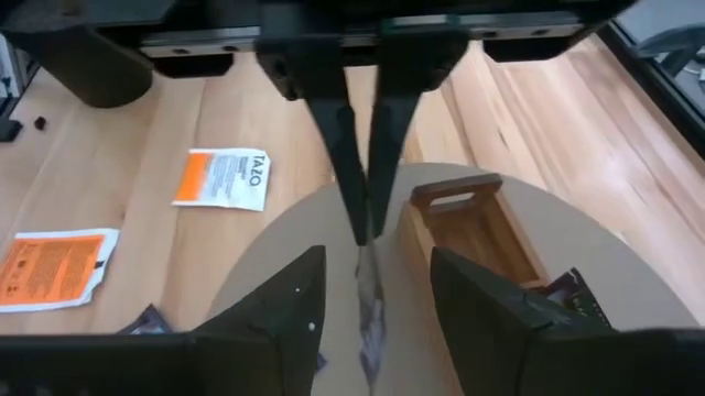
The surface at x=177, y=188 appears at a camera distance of 32.6 cm.
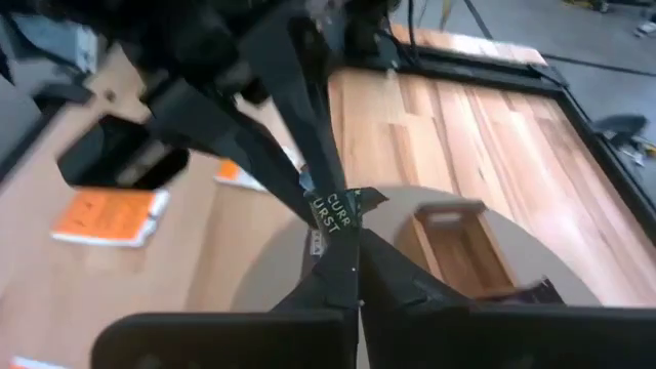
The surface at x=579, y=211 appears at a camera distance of 42.0 cm.
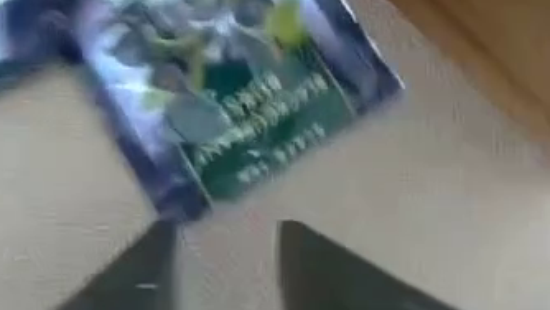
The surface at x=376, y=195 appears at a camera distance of 14.1 cm.
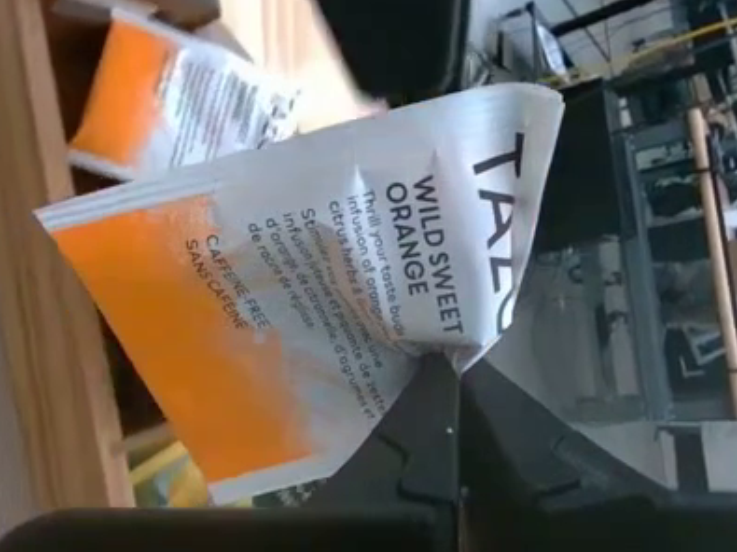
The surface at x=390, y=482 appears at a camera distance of 6.3 cm.
